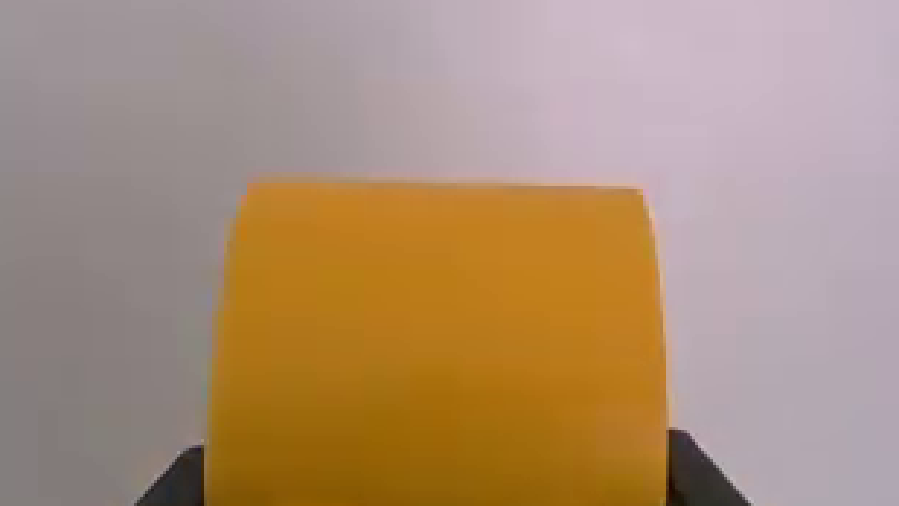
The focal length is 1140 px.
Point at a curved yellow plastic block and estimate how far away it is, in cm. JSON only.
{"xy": [440, 449], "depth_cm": 7.8}
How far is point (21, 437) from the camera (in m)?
0.19
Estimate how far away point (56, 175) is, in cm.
18.9
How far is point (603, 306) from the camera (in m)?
0.08
